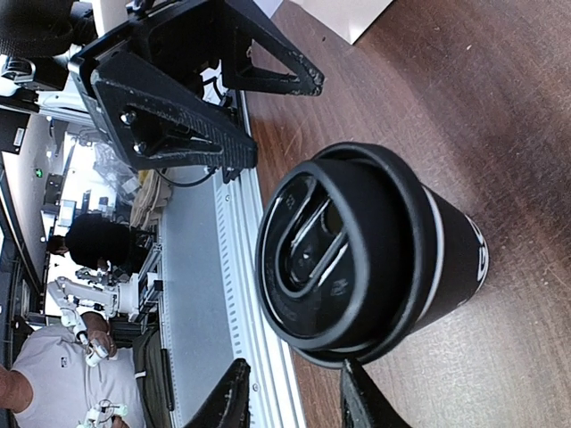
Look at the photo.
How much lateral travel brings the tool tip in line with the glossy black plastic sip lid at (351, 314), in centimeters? right by 1.6cm
